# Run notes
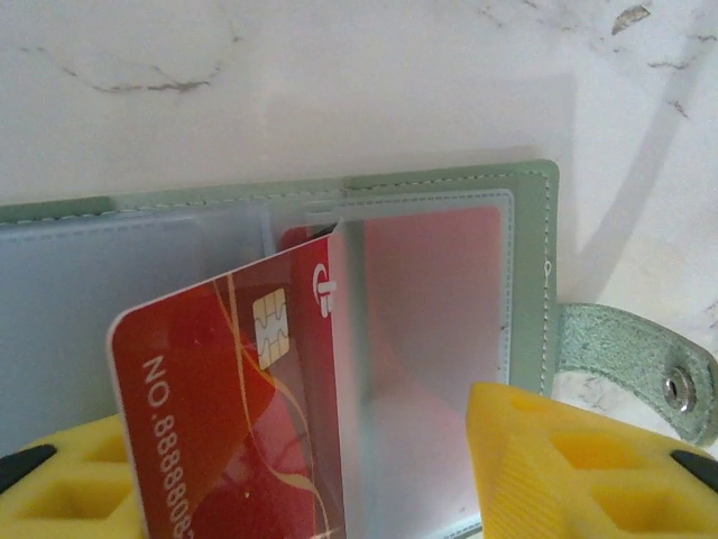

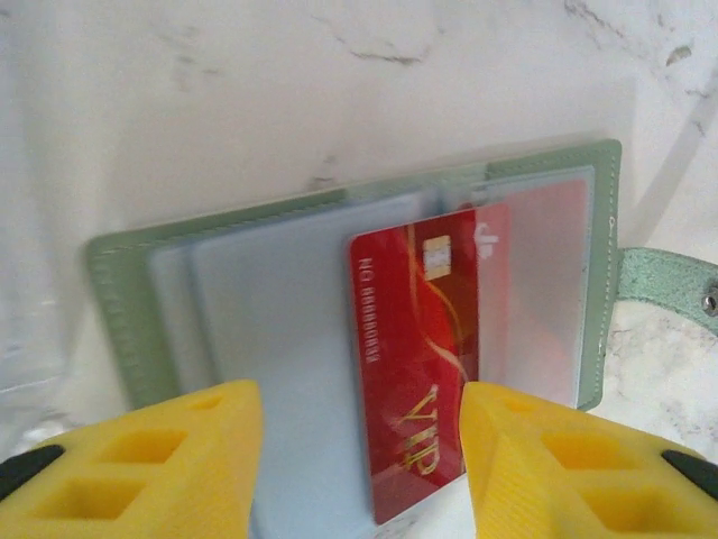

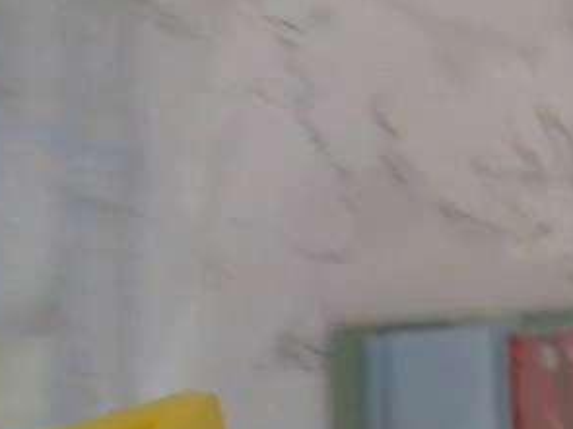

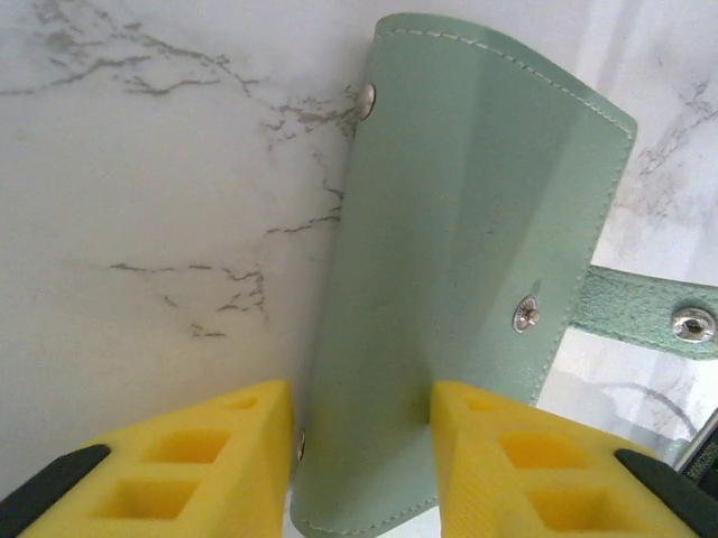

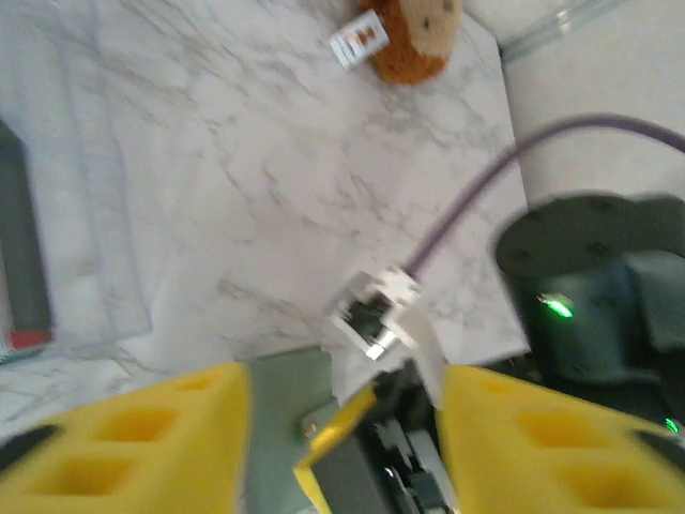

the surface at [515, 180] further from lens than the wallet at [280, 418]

Yes.

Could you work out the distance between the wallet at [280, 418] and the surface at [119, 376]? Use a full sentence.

The real-world distance between the wallet at [280, 418] and the surface at [119, 376] is approximately 11.3cm.

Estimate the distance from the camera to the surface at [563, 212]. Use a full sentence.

The surface at [563, 212] has a depth from the camera of 17.2cm.

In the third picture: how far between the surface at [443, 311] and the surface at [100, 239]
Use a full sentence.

The Euclidean distance from the surface at [443, 311] to the surface at [100, 239] measures 14.7cm.

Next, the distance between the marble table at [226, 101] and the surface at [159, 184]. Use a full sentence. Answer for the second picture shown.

Taking depth into account, the marble table at [226, 101] and the surface at [159, 184] are 2.2cm apart.

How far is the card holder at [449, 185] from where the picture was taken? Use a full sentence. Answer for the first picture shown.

Relative to the camera, the card holder at [449, 185] sits at a depth of 10.5cm.

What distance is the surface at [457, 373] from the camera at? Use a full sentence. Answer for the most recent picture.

The distance between the lens and the surface at [457, 373] is 8.4cm.

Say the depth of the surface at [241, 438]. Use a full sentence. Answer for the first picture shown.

The surface at [241, 438] has a depth from the camera of 7.3cm.

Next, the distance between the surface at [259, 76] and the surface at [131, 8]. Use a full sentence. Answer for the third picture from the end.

From the surface at [259, 76] to the surface at [131, 8] it is 5.2cm.

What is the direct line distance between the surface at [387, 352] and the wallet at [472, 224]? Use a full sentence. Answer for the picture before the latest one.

The wallet at [472, 224] lies at a distance from the surface at [387, 352] of about 3.1cm.

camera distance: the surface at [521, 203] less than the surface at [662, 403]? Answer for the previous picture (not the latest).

Yes.

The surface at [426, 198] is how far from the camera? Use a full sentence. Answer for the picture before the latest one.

From the look of it, the surface at [426, 198] is 8.2cm from the camera.

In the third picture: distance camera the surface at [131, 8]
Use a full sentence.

Seen from the camera, the surface at [131, 8] lies at a depth of 27.1cm.

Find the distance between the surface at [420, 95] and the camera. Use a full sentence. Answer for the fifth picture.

The surface at [420, 95] sits 52.6cm from the camera.

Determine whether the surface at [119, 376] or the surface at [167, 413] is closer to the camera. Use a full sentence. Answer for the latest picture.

Weighing the surface at [119, 376] against the surface at [167, 413] for camera distance, the nearer is the surface at [167, 413].

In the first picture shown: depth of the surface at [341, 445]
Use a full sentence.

The surface at [341, 445] has a depth from the camera of 10.3cm.

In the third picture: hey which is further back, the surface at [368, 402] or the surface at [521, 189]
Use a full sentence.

Of the two, the surface at [368, 402] and the surface at [521, 189], the farther is the surface at [521, 189].

